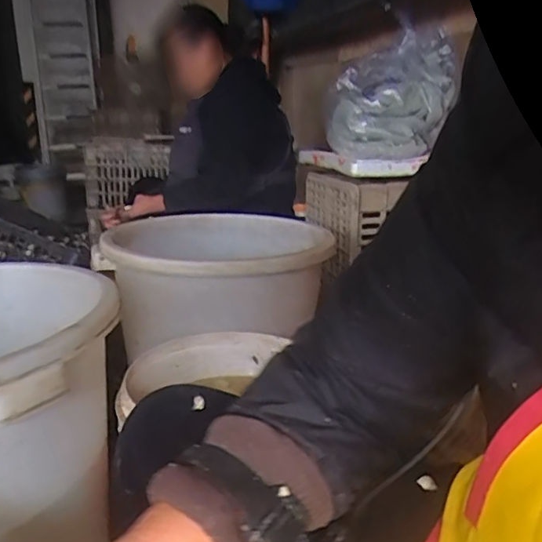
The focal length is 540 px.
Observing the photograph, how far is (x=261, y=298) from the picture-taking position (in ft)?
3.12

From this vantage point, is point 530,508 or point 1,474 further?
point 1,474

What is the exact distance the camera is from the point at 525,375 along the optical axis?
21.1 cm

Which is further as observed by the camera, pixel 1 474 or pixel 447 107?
pixel 447 107

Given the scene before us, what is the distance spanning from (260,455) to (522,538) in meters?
0.15

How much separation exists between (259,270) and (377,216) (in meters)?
0.51

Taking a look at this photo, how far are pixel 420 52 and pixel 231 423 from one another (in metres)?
1.29

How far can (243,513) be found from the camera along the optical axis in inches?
11.82

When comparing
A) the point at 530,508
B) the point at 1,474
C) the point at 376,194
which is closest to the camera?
the point at 530,508

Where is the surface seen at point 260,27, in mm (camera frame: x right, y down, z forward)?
(-43, -1024, 2291)

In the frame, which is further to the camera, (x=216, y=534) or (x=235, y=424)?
(x=235, y=424)

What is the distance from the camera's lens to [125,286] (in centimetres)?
104.6

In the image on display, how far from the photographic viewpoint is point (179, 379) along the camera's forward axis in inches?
35.47

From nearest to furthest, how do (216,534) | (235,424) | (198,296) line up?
(216,534) → (235,424) → (198,296)

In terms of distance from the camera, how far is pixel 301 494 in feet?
1.04

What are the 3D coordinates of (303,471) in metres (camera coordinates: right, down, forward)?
(0.019, 0.119, 0.321)

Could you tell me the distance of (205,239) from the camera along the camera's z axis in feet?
4.17

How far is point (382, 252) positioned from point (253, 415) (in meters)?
0.13

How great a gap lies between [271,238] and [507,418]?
1091 mm

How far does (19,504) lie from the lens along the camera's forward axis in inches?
22.35

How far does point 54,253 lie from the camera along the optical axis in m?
1.45

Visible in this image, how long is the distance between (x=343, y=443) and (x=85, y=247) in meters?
1.35

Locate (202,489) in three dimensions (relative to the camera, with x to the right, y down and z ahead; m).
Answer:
(-0.038, 0.122, 0.303)
